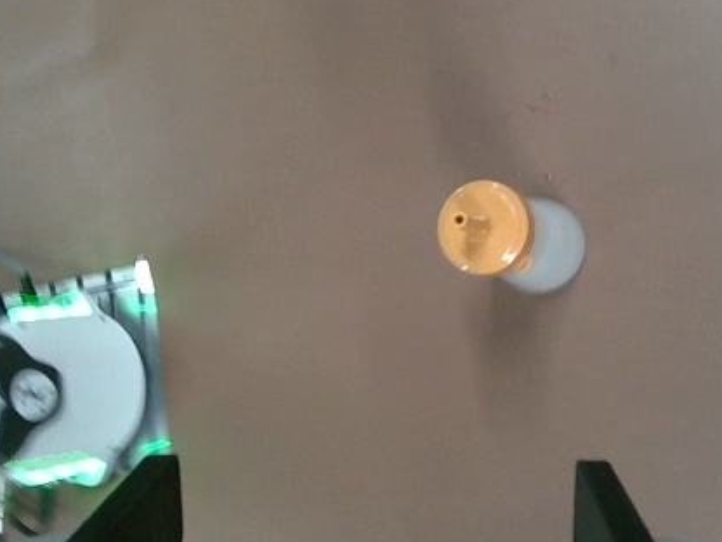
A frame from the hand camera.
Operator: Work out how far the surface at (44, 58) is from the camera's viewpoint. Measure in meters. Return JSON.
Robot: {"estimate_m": 0.765}
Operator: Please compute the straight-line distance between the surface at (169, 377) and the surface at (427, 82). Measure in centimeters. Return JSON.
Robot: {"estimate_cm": 36.9}
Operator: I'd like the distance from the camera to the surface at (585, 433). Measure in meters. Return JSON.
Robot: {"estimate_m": 0.489}
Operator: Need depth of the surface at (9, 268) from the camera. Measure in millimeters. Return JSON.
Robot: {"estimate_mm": 774}
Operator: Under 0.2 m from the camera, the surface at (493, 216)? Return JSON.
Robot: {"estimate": false}
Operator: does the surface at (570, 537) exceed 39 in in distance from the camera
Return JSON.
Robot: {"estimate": false}
